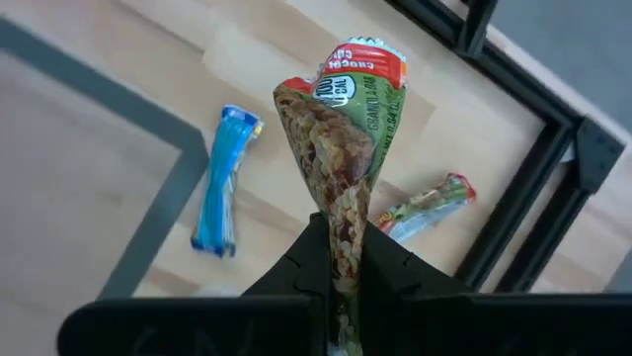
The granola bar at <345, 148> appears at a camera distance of 3.3 inches.
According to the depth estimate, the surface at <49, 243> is 11.1 inches from the camera.
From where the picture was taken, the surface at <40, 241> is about 11.0 inches away.
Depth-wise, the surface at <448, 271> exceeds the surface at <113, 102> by 2.6 inches.
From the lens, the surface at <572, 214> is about 13.1 inches away.
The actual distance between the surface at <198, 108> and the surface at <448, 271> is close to 11.7 inches.
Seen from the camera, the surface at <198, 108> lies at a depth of 11.2 inches.
